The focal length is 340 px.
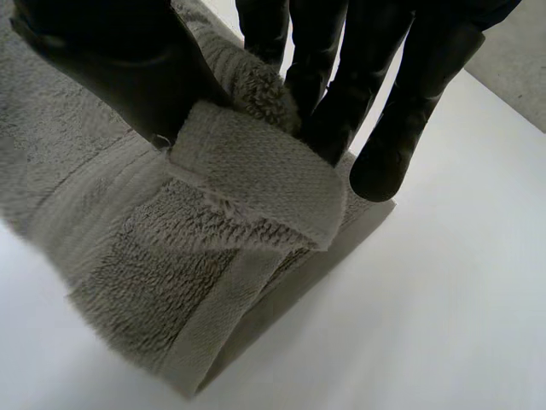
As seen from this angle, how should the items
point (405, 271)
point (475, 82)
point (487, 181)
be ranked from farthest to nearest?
point (475, 82)
point (487, 181)
point (405, 271)

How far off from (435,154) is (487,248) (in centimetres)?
11.0

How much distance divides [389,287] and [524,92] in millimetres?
460

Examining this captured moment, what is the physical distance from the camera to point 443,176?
1.099ft

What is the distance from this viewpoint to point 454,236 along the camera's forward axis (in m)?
0.287

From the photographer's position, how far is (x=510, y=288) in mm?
277

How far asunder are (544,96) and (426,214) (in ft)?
1.238

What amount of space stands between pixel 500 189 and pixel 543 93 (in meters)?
0.248

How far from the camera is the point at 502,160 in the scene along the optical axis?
1.331ft

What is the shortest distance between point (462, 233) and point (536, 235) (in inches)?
4.13

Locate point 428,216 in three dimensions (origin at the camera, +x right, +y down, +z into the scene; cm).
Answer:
(13.7, 1.2, 29.0)

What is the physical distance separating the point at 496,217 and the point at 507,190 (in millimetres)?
64

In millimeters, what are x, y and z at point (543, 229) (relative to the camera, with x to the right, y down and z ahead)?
(283, 28, 345)

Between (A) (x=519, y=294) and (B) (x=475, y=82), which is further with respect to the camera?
(B) (x=475, y=82)

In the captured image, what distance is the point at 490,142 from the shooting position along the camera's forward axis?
0.422 metres

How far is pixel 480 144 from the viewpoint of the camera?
408 millimetres

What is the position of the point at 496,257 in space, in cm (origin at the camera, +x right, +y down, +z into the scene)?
(19.8, 4.8, 29.1)

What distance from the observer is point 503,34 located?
19.35 inches

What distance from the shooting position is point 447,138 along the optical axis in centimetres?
38.4

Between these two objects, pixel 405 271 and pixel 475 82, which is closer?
pixel 405 271

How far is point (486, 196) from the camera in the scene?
34.4 centimetres

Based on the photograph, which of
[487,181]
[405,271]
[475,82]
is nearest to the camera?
[405,271]

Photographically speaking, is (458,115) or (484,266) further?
(458,115)
